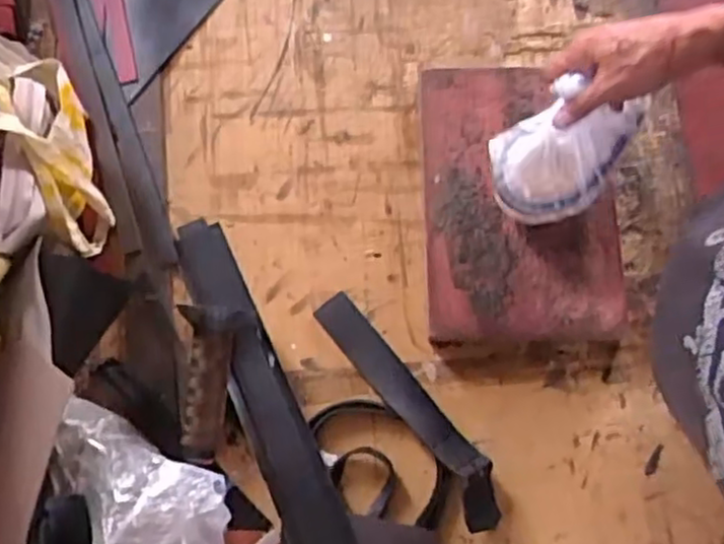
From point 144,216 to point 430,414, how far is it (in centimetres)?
35.6

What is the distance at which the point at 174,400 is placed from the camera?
675mm

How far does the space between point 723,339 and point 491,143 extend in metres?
0.368

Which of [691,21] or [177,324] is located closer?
[691,21]

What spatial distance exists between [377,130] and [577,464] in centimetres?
39.9

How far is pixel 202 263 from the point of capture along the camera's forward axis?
0.741 metres

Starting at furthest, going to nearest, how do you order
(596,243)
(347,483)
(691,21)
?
(596,243) → (347,483) → (691,21)

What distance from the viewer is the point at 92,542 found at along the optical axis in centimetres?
58.4

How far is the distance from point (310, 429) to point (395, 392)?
0.293 ft

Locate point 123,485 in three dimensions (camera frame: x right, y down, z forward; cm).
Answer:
(-19.8, 17.7, 59.6)

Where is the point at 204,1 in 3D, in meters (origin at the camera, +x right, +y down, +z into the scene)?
(-0.182, -0.311, 0.828)

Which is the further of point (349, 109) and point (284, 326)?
point (349, 109)

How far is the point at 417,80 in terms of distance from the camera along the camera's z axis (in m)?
0.800

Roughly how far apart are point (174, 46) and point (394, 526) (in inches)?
22.25

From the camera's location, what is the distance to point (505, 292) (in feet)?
2.319

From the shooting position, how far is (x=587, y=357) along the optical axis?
0.714 metres

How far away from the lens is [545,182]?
0.715m

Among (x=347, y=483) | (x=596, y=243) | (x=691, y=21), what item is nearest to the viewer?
(x=691, y=21)

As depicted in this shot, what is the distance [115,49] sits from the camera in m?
0.803

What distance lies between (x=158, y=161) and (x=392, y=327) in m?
0.307

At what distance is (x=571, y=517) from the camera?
667 mm

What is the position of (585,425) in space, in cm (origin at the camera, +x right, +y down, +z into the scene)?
(21.6, 14.9, 69.5)

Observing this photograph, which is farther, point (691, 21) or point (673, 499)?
point (673, 499)
